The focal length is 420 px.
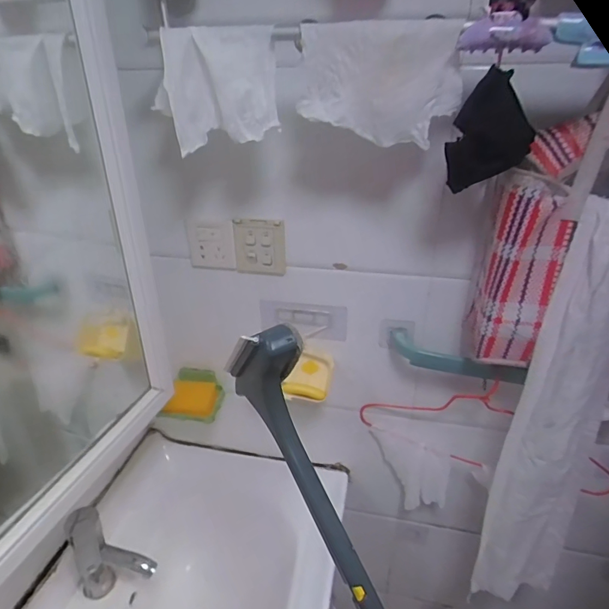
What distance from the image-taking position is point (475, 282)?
666 millimetres

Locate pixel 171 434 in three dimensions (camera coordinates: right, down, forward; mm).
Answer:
(-308, 302, 980)

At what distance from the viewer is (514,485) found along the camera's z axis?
660 millimetres

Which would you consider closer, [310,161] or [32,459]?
[310,161]

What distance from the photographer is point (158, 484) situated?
893mm

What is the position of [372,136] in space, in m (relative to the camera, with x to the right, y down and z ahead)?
(0.082, -0.204, 0.512)

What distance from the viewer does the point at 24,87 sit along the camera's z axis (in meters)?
0.579

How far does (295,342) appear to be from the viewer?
32.2cm

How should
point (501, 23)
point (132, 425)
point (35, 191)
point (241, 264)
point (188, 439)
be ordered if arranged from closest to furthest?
point (501, 23) < point (132, 425) < point (241, 264) < point (35, 191) < point (188, 439)

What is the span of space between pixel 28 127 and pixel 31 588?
0.714 m

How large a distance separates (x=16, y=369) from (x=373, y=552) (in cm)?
97.9

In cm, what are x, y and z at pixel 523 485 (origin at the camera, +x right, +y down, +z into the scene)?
(33.9, 28.0, 65.4)

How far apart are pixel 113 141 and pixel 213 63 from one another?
158 mm

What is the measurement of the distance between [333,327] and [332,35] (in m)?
0.463

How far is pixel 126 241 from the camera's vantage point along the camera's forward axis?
58.2 cm

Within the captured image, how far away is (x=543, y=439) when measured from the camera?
24.00 inches

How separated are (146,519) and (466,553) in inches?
28.23

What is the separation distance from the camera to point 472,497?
863mm

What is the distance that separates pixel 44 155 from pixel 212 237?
36.1cm

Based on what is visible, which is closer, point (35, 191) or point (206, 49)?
point (206, 49)

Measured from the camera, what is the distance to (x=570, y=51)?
19.48 inches

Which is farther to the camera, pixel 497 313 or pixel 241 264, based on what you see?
pixel 241 264

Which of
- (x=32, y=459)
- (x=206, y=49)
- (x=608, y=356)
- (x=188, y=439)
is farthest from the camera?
(x=32, y=459)
